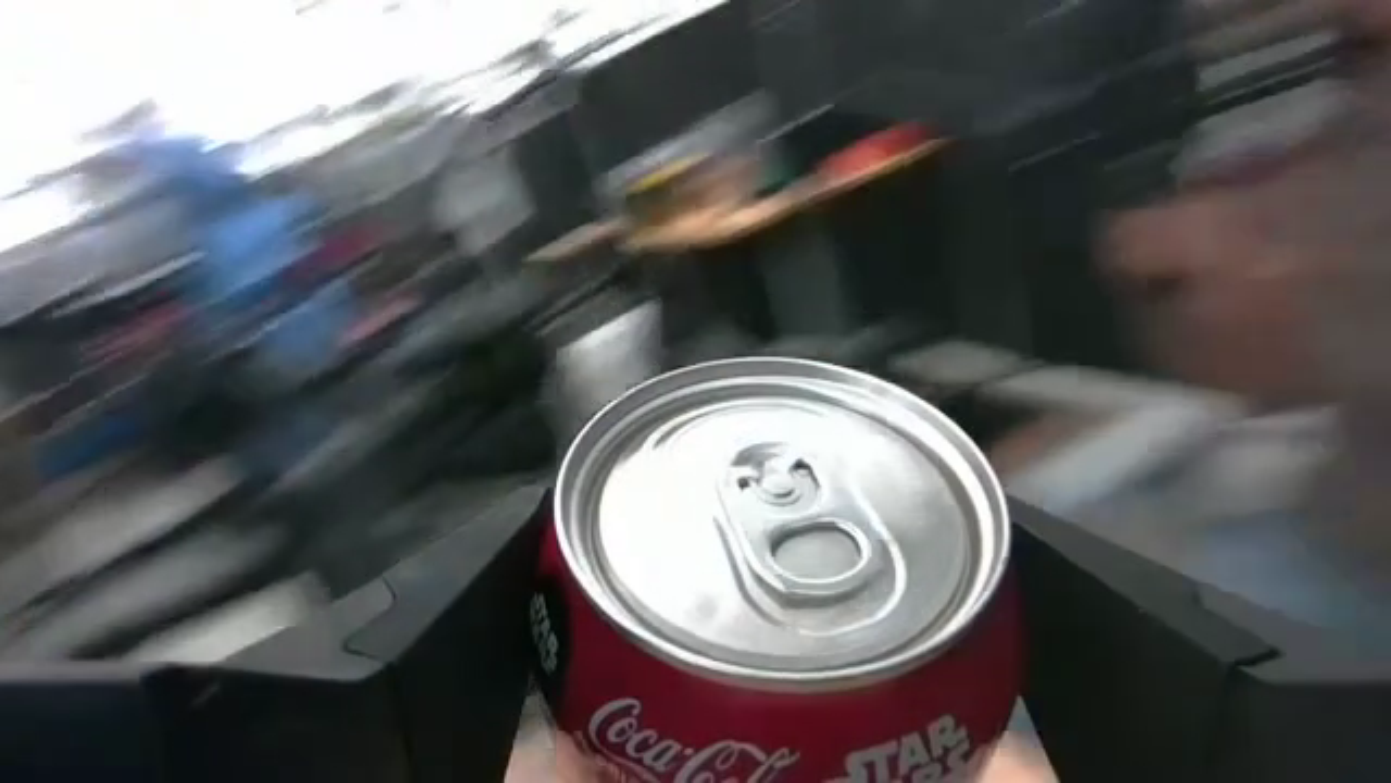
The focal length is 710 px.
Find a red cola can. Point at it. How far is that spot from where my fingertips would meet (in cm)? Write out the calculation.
Where the fingertips would meet: at (767, 521), depth: about 11.0 cm
Red cola can: at (774, 607), depth: about 7.6 cm
Forward = object depth - fingertip depth = 7.6 - 11.0 = -3.4 cm
Right of the fingertips: about -0.2 cm
Down from the fingertips: about 0.3 cm
Straight-line distance = sqrt(forward^2 + right^2 + down^2) = sqrt((-3.4)^2 + (-0.2)^2 + 0.3^2) = 3.4 cm
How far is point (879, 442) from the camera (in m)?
0.093
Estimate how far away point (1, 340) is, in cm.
252.1
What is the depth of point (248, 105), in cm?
276.1
